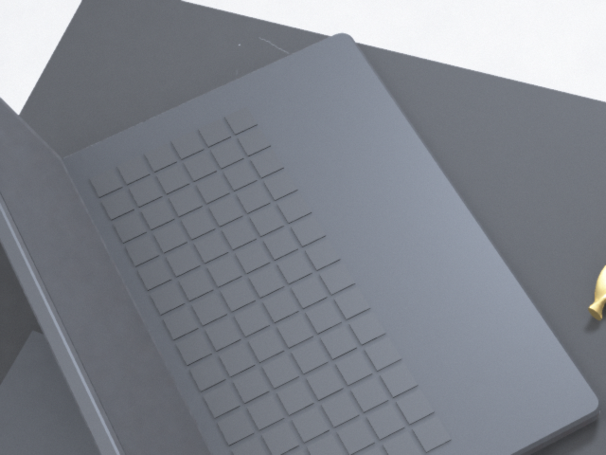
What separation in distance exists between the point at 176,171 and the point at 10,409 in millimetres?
180

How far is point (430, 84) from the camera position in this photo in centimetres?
96.8

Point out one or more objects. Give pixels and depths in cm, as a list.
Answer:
- laptop [280,280]: 88.5 cm

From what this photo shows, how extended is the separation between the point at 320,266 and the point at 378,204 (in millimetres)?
56

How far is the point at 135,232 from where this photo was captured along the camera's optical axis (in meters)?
0.909

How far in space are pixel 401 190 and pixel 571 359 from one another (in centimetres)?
15.1

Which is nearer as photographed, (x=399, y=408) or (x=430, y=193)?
(x=399, y=408)

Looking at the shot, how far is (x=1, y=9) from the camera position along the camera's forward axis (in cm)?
199.9

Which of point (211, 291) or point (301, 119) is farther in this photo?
point (301, 119)

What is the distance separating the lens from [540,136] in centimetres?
94.1

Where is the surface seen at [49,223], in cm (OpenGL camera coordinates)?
(-13.5, 0.2, -78.5)

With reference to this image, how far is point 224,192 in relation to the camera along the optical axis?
919 mm

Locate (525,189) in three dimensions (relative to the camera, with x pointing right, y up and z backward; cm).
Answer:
(13.9, 2.4, -92.1)

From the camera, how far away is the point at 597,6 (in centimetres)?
192.1

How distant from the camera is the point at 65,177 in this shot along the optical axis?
91.4 centimetres

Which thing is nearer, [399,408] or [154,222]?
[399,408]

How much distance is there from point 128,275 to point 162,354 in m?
0.059

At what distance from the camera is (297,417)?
2.745ft
